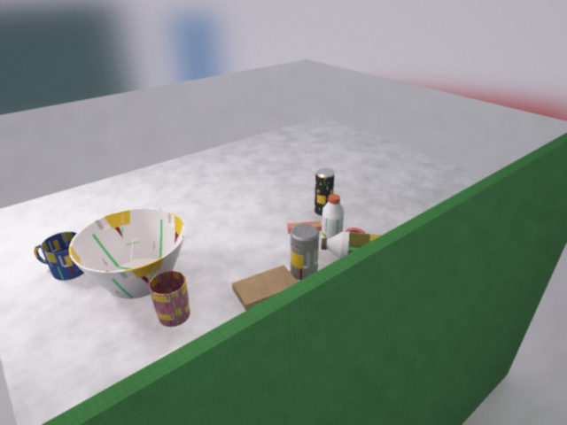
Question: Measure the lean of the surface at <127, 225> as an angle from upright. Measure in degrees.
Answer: 22 degrees

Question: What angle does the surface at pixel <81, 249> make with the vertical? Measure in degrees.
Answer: 21 degrees

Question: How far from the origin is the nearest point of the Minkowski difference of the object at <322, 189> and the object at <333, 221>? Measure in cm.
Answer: 7.8 cm

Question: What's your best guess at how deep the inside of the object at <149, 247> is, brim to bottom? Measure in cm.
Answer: 11.7 cm

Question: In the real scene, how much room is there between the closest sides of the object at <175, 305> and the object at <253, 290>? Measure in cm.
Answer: 10.4 cm

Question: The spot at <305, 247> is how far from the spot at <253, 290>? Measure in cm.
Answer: 14.8 cm

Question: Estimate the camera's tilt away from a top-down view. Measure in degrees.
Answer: 58 degrees

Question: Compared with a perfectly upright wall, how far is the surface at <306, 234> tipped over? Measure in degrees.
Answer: 88 degrees

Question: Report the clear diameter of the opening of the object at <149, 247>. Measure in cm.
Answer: 23.8 cm

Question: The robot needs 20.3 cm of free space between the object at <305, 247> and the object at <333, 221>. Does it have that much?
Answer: no

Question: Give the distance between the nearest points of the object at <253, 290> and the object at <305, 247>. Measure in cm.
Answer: 0.7 cm

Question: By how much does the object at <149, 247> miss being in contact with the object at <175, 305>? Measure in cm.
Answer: 1.4 cm

